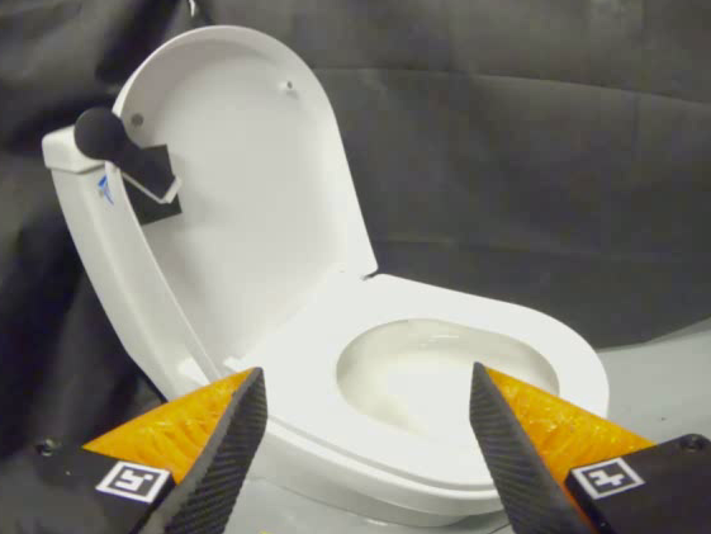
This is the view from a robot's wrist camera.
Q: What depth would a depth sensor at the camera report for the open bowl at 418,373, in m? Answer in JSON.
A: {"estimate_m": 0.557}
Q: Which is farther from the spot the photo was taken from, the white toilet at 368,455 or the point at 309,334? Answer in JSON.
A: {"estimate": "point at 309,334"}
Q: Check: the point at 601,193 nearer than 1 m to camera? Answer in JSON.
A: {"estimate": true}
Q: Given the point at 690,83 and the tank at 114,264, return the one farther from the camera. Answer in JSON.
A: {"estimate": "point at 690,83"}
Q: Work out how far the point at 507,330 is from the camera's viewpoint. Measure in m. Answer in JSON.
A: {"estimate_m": 0.475}
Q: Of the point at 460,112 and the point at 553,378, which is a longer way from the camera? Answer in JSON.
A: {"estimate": "point at 460,112"}
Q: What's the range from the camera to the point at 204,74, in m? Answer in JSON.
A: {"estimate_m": 0.368}
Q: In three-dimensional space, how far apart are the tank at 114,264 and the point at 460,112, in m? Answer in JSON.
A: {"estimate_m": 0.599}
